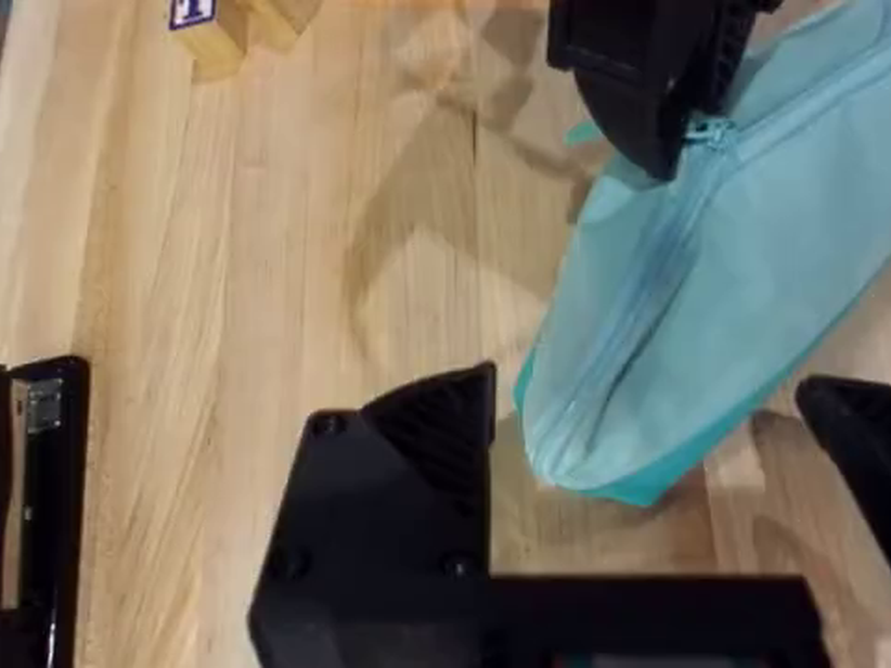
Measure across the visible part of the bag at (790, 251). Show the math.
Actual size ≈ 7.8 cm
Endpoints: (684, 152), (849, 306)
Size in pixels = √((849 - 684)² + (306 - 152)²) = 226 px
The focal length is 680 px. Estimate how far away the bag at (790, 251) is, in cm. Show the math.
Depth = focal length × actual size / size in pixels = 680 × 7.8 / 226 = 23.5 cm
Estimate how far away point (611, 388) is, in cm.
22.9
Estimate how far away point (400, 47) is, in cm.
37.4
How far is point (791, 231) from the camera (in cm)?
22.3
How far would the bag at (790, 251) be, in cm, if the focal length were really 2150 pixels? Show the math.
Depth = focal length × actual size / size in pixels = 2150 × 7.8 / 226 = 74.2 cm
